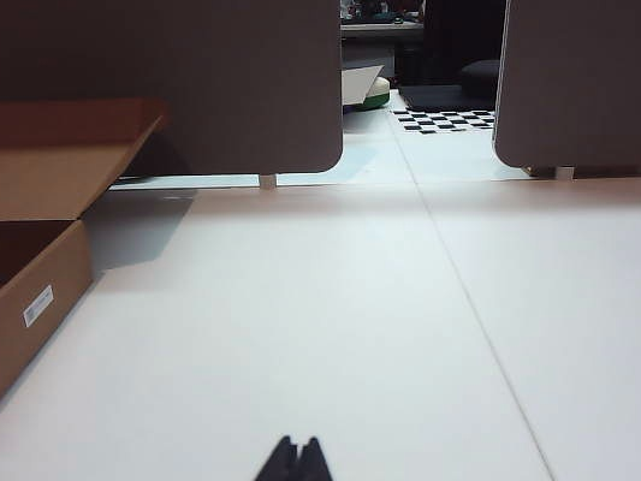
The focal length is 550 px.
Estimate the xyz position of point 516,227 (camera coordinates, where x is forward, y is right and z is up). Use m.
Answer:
(0.591, 0.216, 0.014)

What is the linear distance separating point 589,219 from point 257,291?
1.269 ft

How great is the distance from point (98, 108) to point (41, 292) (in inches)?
12.17

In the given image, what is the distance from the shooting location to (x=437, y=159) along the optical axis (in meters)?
0.840

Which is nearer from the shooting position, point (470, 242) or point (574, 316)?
point (574, 316)

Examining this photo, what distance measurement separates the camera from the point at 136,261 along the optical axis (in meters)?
0.546

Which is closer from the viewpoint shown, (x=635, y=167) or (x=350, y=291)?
(x=350, y=291)

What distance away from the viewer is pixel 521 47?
646 millimetres

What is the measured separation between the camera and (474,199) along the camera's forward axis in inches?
26.66

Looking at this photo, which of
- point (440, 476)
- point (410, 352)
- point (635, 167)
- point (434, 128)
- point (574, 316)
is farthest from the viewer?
point (434, 128)

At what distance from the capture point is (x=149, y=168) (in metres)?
0.722

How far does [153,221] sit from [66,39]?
0.756 feet

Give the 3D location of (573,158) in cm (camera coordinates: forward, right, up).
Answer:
(71.1, 33.5, 10.9)

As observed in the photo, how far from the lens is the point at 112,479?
305 millimetres

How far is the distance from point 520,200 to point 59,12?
0.577 m

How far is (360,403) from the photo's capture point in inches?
13.71

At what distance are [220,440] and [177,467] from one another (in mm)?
28

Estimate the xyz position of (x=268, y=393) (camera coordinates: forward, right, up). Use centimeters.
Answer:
(36.1, -3.4, -10.1)

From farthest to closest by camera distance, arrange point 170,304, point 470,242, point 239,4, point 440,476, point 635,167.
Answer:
point 635,167
point 239,4
point 470,242
point 170,304
point 440,476

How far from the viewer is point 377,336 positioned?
0.415 m

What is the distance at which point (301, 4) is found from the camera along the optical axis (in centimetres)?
62.5

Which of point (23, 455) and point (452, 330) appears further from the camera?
point (452, 330)

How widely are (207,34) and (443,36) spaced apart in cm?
225.2
